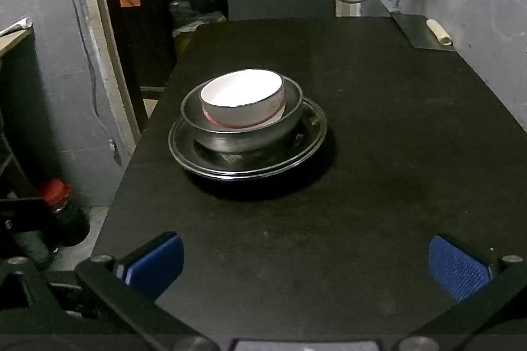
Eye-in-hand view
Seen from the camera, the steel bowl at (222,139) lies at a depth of 356 mm.
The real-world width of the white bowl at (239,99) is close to 82 mm.
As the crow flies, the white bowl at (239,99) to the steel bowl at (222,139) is 42 mm.
